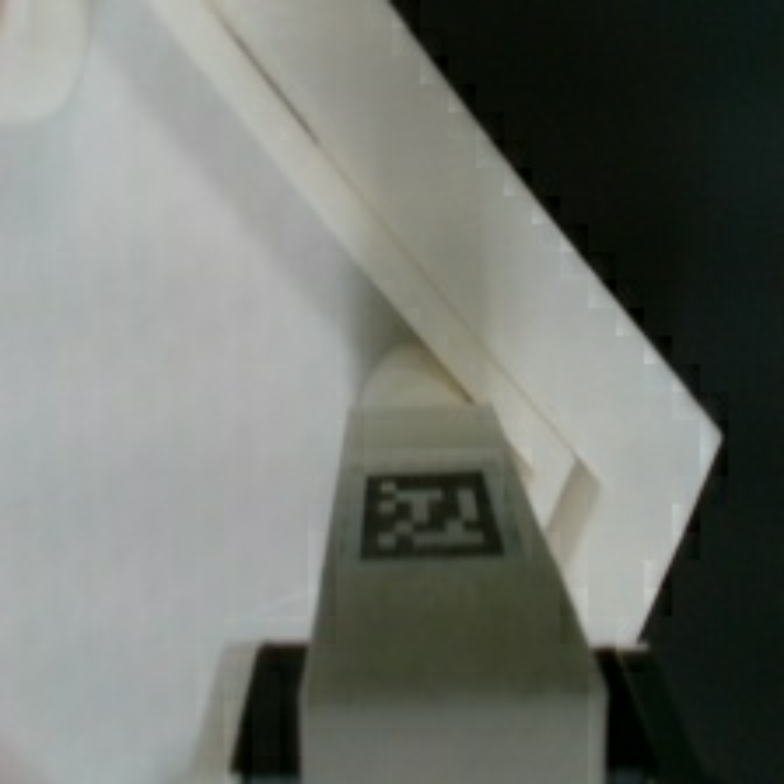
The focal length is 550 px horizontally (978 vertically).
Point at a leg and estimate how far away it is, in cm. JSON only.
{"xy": [435, 526], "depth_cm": 8.0}
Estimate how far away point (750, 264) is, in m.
0.145
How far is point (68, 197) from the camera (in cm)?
13.7
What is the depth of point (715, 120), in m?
0.140
